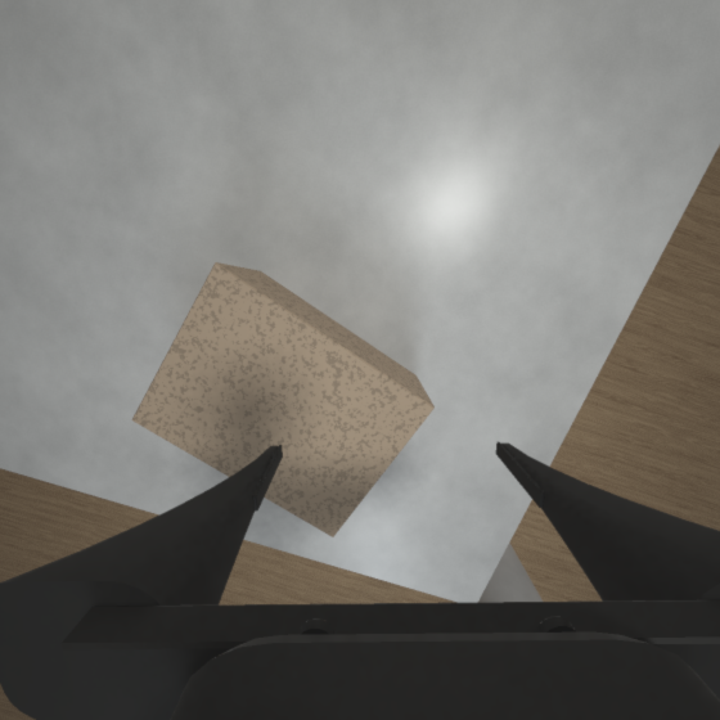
**Question:** What's the camera depth reading for point (544,107)?
**Answer:** 18.6 centimeters

**Question:** Report the depth value at the box at (283,395).
**Answer:** 16.3 centimeters

**Question:** Which is closer to where the photo was taken from, point (697,444) or point (34,563)?
**Answer:** point (697,444)

**Question:** So how far away from us is point (251,442) in this picture?
**Answer:** 17.0 centimeters

**Question:** I'd like to know the distance between point (697,444) and the box at (283,395).
**Answer:** 160.6 centimeters

